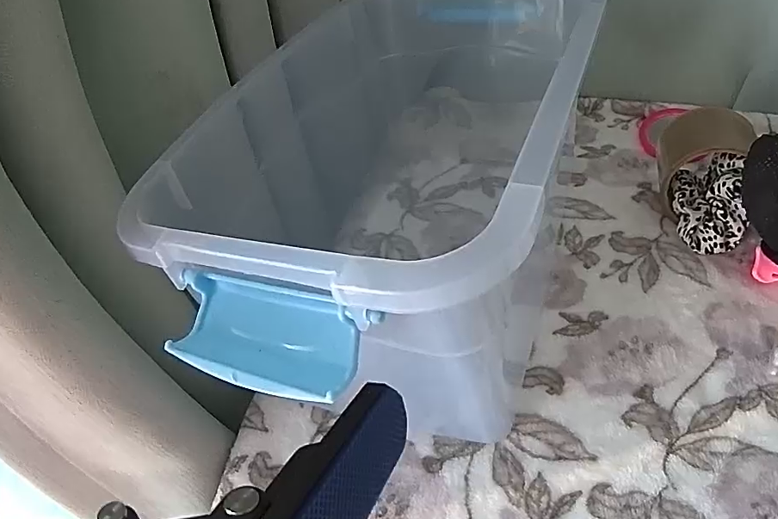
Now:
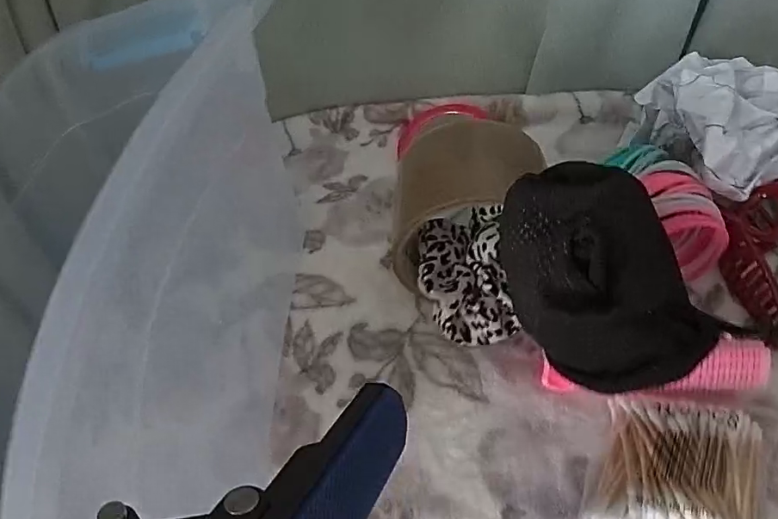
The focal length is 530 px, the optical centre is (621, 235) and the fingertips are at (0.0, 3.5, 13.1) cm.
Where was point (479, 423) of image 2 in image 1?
[705, 298]
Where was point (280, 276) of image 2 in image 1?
[556, 197]
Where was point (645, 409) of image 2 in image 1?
out of view
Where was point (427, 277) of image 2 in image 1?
[680, 200]
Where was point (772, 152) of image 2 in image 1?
out of view
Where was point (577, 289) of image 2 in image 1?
out of view
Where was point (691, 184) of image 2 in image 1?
out of view
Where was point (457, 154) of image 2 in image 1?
[708, 124]
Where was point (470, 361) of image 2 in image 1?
[699, 262]
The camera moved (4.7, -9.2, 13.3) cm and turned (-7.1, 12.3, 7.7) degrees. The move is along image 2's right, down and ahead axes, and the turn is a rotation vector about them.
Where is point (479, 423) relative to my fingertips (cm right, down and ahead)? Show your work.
In image 1: (705, 298)
Lens distortion: too large to triangulate
Depth ≈ 22.8 cm
Right of the camera ≈ -6.6 cm
Down from the camera ≈ 8.7 cm
Offset = (right, down, depth) - fingertips = (-6.6, 8.7, 22.8) - (0.0, 3.5, 13.1) = (-6.6, 5.2, 9.7) cm
Is that point where the fingertips would close? no
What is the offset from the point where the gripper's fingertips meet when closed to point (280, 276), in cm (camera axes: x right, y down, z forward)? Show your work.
In image 1: (556, 197)
Lens distortion: too large to triangulate
Depth ≈ 24.1 cm
Right of the camera ≈ -18.3 cm
Down from the camera ≈ 2.2 cm
Offset = (right, down, depth) - fingertips = (-18.3, 2.2, 24.1) - (0.0, 3.5, 13.1) = (-18.3, -1.3, 11.0) cm
Is that point where the fingertips would close? no
